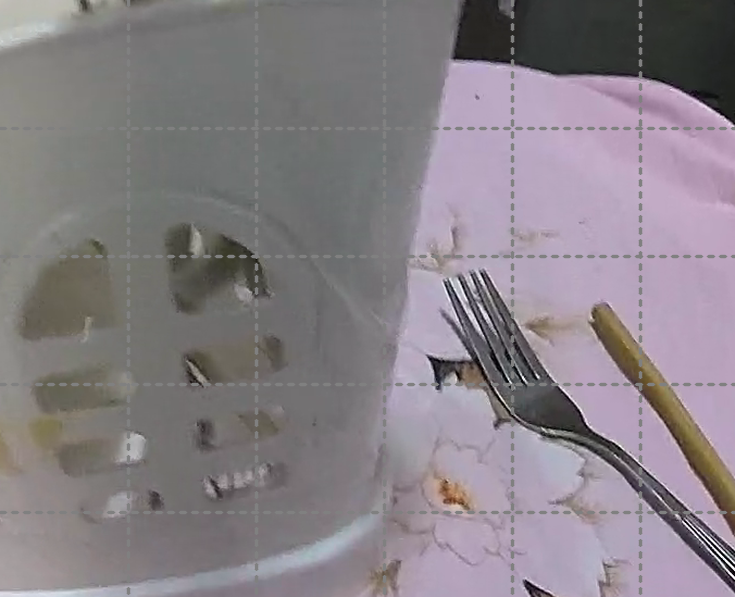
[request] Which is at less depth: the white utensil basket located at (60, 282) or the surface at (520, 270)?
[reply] Going with the white utensil basket located at (60, 282).
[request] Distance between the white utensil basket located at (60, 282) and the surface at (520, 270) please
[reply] Best guess: 21.2 cm.
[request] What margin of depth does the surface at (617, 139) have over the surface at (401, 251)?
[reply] The gap is 27.4 cm.
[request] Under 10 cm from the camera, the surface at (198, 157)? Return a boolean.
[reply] true
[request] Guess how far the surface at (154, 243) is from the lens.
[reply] About 8.1 cm.
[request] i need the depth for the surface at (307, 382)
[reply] Somewhere near 10.6 cm.
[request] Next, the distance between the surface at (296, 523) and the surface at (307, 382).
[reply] That's roughly 3.6 cm.
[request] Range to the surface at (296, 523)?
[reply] 12.5 cm from the camera.
